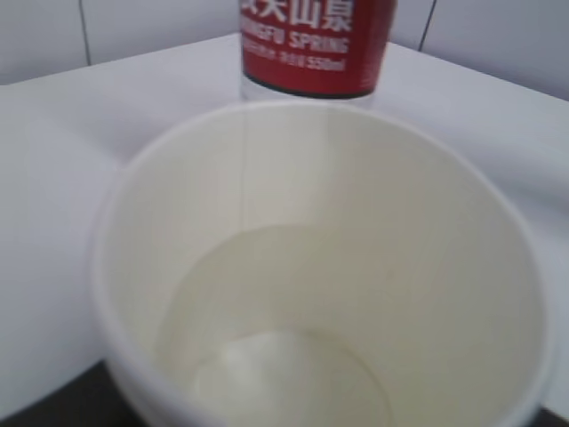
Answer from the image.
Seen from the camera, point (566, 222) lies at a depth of 30.1 cm.
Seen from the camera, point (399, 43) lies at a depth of 64.2 cm.
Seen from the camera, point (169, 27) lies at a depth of 46.6 cm.
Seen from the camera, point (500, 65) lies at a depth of 57.4 cm.
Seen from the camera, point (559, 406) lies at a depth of 18.2 cm.
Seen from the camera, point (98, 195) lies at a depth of 25.2 cm.
